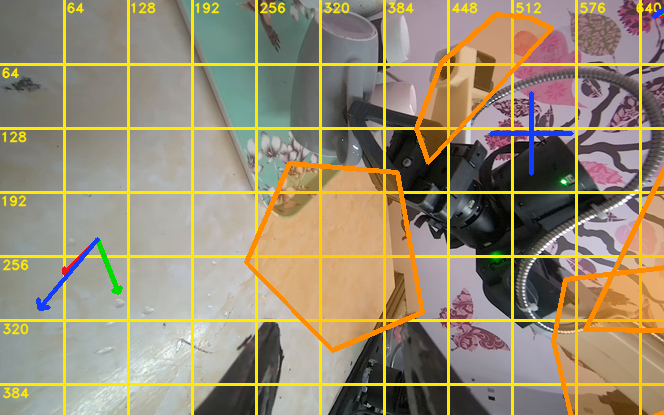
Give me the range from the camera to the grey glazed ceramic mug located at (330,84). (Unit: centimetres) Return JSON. {"result_cm": 19.8}
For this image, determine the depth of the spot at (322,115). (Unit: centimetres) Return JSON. {"result_cm": 21.1}
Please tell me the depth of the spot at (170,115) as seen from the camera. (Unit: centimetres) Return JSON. {"result_cm": 19.2}
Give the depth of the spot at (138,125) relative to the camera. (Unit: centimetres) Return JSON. {"result_cm": 17.5}
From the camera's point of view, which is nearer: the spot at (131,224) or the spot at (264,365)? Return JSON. {"result": "spot at (264,365)"}
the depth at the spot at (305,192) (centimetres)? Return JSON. {"result_cm": 32.8}
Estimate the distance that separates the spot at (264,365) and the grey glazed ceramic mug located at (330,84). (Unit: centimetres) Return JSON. {"result_cm": 18.5}
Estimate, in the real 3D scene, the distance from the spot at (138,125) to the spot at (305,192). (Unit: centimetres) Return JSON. {"result_cm": 18.7}
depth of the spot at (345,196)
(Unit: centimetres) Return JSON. {"result_cm": 44.3}
